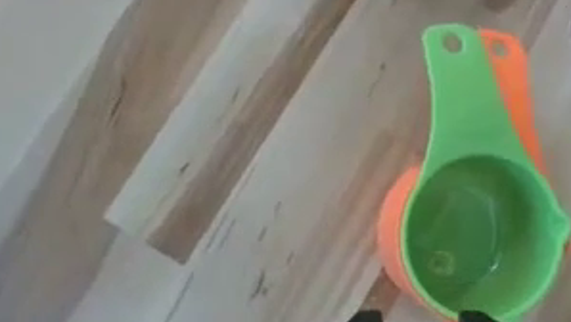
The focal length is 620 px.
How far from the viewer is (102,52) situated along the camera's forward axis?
1.039ft

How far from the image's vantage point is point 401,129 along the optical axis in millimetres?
334

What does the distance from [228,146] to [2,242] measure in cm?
11.3

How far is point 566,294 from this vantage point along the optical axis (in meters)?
0.339

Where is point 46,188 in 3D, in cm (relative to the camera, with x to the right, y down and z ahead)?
(-11.0, 1.4, 30.7)

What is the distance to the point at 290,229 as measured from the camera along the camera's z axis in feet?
1.053

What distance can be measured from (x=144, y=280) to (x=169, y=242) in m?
0.022

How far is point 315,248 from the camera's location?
0.322 metres

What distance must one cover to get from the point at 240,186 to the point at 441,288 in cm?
11.4

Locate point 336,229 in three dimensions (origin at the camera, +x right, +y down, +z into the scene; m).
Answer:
(0.027, 0.036, 0.324)

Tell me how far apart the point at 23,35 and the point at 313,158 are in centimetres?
14.6

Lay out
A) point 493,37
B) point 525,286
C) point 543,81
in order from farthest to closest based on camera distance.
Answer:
point 543,81, point 493,37, point 525,286

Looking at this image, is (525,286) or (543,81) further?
(543,81)

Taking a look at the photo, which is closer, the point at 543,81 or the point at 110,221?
the point at 110,221

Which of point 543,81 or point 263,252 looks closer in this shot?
point 263,252

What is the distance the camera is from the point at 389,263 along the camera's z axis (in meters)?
0.304

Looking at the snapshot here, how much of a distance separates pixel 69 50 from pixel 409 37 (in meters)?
0.169

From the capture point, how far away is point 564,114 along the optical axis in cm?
34.8

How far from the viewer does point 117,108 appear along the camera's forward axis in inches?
12.41

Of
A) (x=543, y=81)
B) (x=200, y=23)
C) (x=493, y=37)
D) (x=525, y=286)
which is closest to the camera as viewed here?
(x=525, y=286)

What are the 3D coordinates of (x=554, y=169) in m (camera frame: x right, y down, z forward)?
(0.156, 0.004, 0.344)

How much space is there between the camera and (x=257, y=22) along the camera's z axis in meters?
0.328

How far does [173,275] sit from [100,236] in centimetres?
3.8
